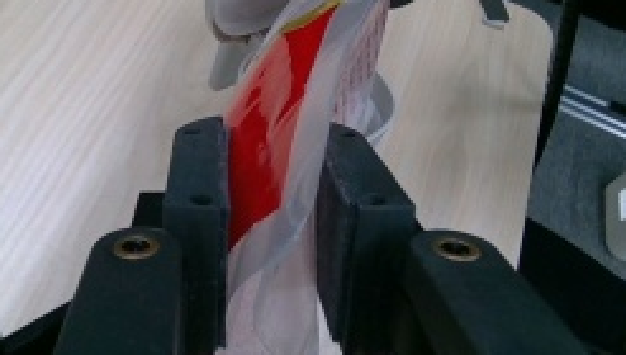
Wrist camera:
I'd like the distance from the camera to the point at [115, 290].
0.066 m

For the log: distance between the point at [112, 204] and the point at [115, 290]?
0.288 m

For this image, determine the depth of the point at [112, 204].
0.335 m

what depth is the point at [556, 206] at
1.217 m

